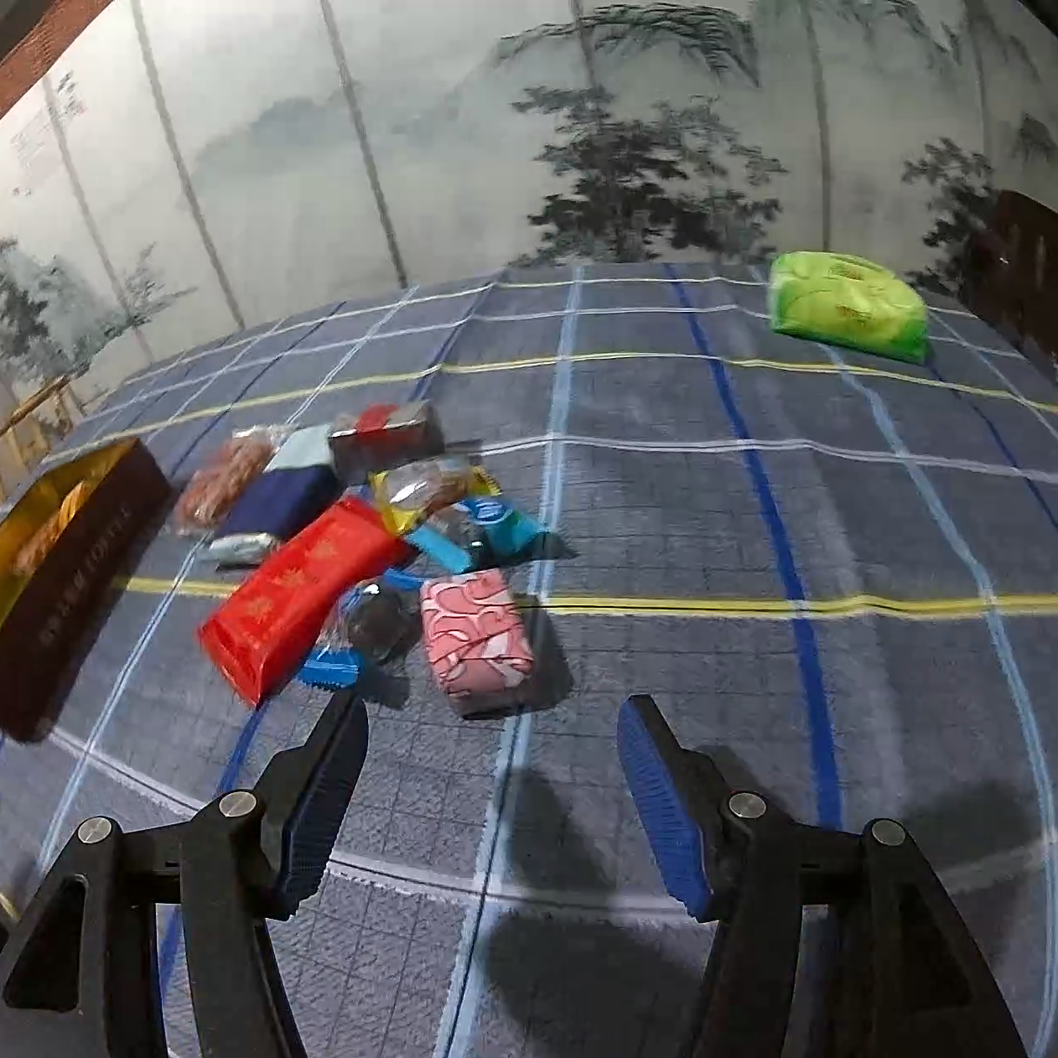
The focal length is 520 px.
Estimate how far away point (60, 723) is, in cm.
20.2
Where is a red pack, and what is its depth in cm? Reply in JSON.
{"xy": [261, 634], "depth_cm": 20.3}
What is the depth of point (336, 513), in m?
0.249
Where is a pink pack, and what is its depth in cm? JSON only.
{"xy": [479, 652], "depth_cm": 16.2}
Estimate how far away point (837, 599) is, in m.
0.170
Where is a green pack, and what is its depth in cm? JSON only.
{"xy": [843, 300], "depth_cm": 28.5}
